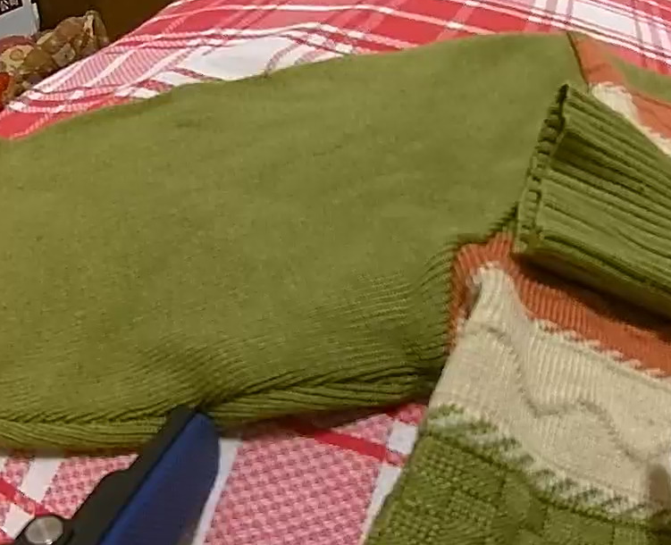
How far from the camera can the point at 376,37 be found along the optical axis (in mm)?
235

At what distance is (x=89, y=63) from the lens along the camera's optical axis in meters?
0.263

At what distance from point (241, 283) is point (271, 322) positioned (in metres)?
0.014

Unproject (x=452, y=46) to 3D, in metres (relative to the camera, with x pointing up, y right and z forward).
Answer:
(0.091, 0.044, 0.203)

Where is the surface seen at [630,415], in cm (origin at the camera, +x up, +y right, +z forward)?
(-3.2, 6.3, 10.4)

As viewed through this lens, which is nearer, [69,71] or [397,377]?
[397,377]

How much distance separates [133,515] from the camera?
0.252 feet

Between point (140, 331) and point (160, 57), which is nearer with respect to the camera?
point (140, 331)

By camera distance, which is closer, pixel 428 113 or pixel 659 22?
pixel 428 113

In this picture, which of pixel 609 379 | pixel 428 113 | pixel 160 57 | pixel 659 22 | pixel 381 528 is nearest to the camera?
pixel 381 528

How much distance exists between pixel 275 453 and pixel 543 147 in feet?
0.363

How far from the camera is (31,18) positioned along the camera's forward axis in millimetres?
1210

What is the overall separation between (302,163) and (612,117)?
0.311ft

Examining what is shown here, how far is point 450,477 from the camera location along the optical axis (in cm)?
8.8

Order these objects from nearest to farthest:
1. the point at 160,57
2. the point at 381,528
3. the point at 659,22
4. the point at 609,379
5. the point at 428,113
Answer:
the point at 381,528
the point at 609,379
the point at 428,113
the point at 160,57
the point at 659,22

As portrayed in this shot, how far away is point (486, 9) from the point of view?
27.4 centimetres

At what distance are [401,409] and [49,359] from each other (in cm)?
8.1

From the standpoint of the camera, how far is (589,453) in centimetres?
10.0

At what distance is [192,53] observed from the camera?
0.232m

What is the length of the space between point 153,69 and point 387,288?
0.578 ft

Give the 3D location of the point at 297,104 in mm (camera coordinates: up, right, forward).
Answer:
(56, -14, 178)

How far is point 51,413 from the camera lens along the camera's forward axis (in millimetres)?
106
